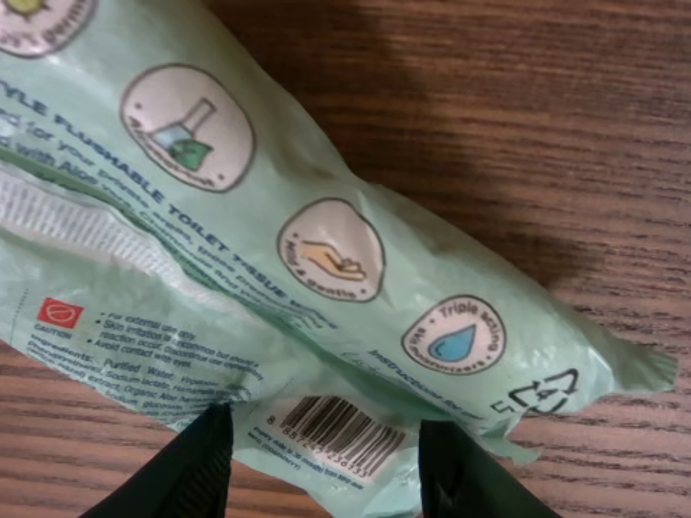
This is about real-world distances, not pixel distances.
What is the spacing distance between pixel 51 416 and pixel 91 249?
2.55 inches

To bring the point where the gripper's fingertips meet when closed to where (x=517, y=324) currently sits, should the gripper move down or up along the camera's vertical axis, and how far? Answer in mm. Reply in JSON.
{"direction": "up", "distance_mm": 24}

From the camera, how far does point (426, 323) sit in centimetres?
7.4

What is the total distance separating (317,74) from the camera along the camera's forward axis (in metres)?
0.081

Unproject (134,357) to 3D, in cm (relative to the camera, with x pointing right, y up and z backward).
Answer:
(-3.8, -1.8, -8.2)

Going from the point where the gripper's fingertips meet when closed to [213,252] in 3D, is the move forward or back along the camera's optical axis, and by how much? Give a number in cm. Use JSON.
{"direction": "back", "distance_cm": 2.5}

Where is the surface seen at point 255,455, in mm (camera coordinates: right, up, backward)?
(-18, -40, -94)

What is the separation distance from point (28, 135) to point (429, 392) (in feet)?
0.248

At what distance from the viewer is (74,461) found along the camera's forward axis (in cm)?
11.8

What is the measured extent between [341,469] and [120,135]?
0.245 ft

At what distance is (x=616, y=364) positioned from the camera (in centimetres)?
8.3

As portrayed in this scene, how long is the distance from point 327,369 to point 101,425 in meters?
0.067

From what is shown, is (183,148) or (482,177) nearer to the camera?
(183,148)

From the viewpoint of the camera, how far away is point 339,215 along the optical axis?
0.221 ft

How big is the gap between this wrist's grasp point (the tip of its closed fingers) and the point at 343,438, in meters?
0.005

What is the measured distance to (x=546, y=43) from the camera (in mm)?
77

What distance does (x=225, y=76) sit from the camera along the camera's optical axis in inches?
2.41

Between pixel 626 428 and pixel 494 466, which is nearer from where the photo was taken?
pixel 494 466

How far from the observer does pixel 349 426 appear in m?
0.092

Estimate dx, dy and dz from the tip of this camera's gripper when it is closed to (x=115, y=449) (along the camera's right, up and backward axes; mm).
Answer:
(-54, -14, -21)

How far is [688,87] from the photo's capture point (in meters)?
0.078

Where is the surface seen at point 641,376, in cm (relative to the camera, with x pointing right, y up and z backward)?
(5.6, -2.2, -9.0)

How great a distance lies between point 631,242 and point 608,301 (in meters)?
0.012

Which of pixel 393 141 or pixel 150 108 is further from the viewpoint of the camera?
pixel 393 141

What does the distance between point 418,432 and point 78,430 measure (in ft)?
0.279
